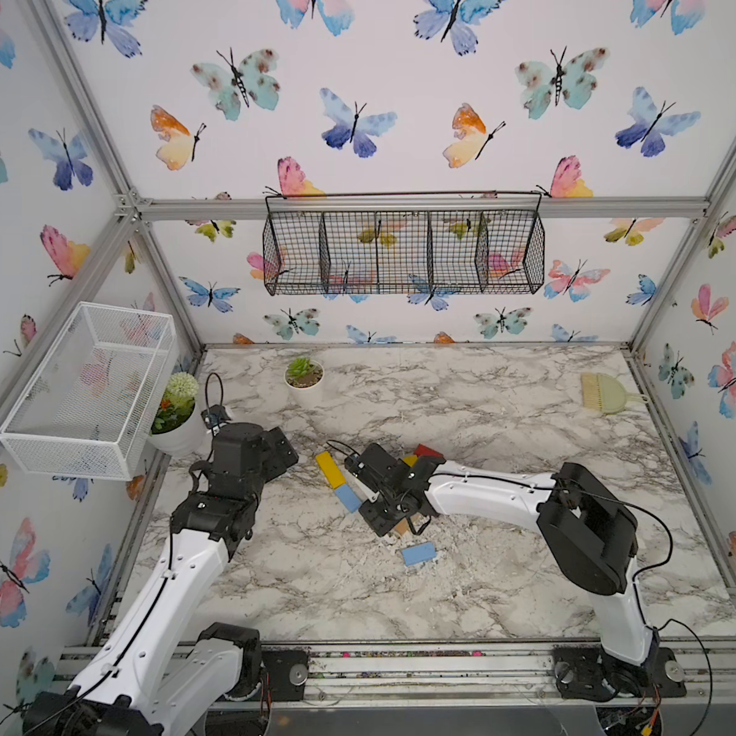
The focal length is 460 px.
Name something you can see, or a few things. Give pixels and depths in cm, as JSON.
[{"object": "white pot flowering plant", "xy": [178, 424], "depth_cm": 95.9}, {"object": "small potted succulent", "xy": [303, 376], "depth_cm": 105.6}, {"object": "blue block", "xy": [422, 552], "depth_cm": 88.0}]
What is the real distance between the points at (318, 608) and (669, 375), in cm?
97.1
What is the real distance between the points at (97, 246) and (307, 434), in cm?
55.0
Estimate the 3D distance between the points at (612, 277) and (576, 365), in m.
0.230
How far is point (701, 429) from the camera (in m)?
1.037
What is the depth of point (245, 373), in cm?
118.2
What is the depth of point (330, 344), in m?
1.267
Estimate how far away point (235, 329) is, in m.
1.248
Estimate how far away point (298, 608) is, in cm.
82.5
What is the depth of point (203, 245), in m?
1.032
